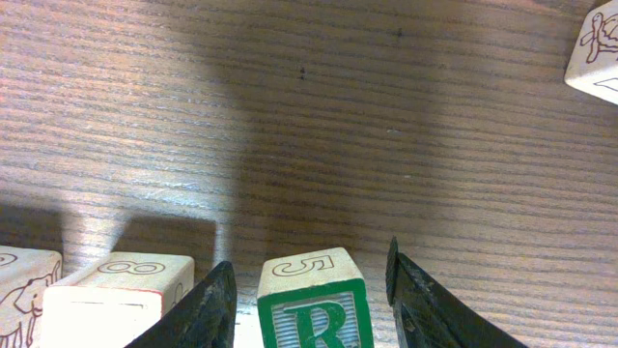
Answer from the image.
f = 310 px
Operator question: is the plain-faced cube seen at (x=103, y=304) on the right of the gripper?
no
Depth estimate for the plain-faced cube seen at (x=103, y=304), please. Answer in cm.
approx. 8.1cm
